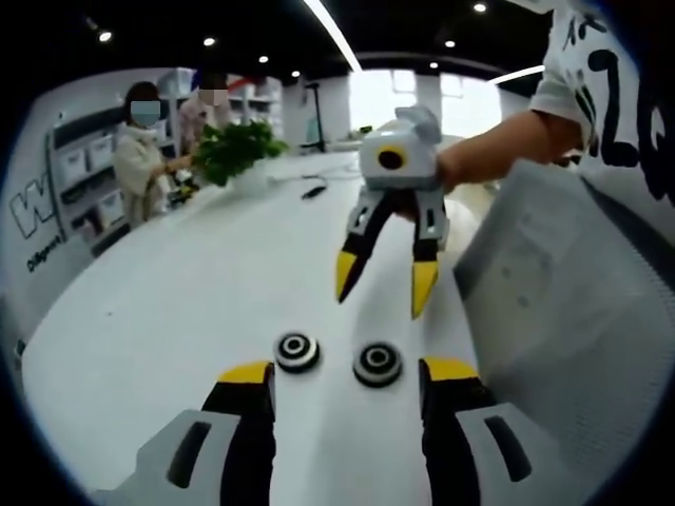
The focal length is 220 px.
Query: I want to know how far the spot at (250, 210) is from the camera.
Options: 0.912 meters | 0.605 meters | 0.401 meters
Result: 0.605 meters
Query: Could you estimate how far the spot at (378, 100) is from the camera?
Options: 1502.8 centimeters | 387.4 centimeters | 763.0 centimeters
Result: 387.4 centimeters
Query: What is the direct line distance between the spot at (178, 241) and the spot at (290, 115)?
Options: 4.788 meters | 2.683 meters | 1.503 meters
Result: 4.788 meters
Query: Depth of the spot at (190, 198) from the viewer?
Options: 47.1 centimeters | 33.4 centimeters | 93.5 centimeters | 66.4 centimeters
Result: 93.5 centimeters
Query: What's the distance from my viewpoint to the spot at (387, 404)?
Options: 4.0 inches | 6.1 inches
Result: 6.1 inches
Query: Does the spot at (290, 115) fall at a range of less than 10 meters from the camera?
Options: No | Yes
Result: Yes
